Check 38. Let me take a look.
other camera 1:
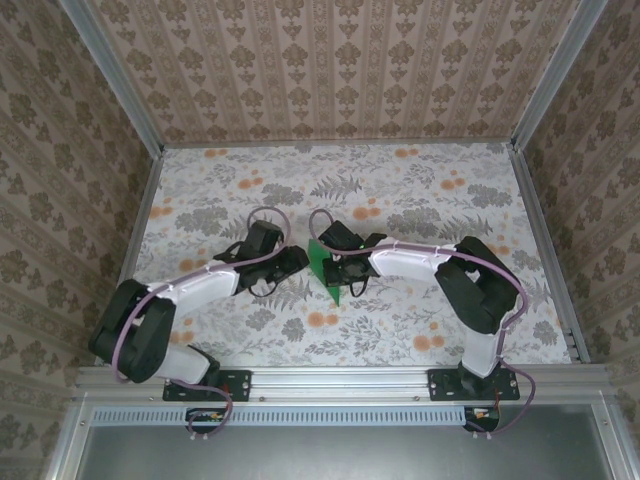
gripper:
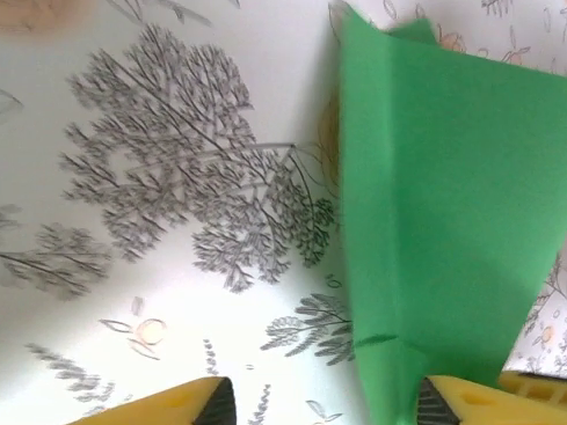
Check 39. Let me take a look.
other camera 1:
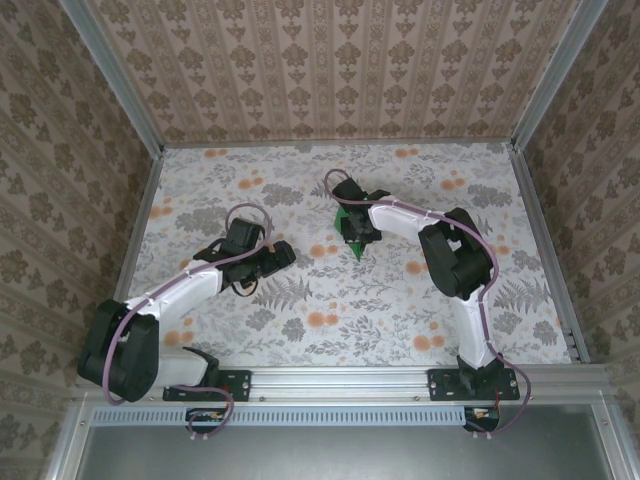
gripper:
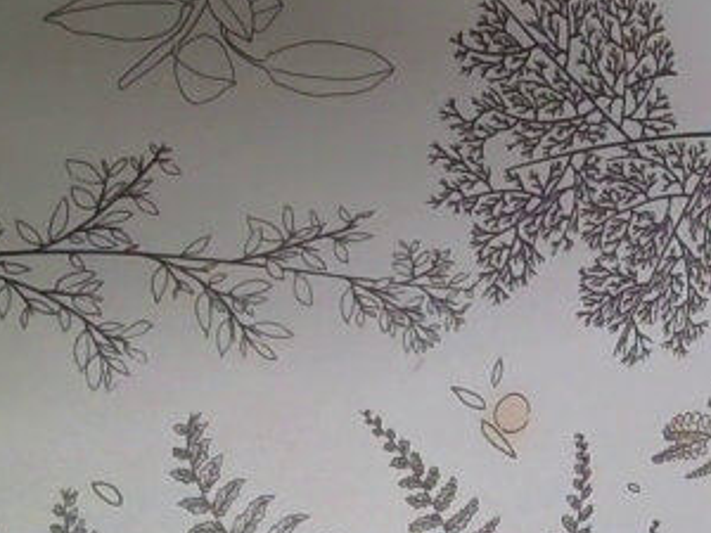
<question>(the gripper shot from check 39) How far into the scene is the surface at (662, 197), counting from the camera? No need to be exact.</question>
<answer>168 millimeters.</answer>
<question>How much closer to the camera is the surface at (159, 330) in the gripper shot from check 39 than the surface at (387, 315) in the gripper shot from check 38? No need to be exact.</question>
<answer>22 millimeters.</answer>
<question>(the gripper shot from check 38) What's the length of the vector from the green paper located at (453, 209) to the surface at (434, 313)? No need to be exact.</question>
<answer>38 millimeters.</answer>
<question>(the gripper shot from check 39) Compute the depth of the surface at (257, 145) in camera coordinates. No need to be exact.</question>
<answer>138 millimeters.</answer>
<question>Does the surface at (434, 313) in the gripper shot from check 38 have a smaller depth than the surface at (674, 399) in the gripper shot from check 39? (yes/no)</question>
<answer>Yes.</answer>
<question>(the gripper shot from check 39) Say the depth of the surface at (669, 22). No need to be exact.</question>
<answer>162 millimeters.</answer>
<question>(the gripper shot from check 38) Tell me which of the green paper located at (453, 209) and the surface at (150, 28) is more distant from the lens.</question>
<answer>The green paper located at (453, 209).</answer>
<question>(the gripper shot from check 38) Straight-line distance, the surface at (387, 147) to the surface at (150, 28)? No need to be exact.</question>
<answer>81 millimeters.</answer>
